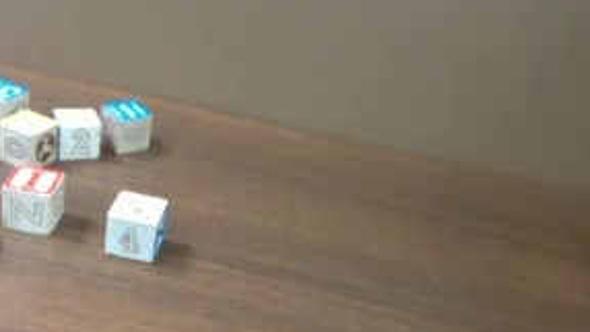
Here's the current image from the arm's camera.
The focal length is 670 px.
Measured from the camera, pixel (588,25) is five hundred seventy-three millimetres away.
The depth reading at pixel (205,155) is five hundred forty-five millimetres.
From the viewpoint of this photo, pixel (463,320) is four hundred nineteen millimetres away.
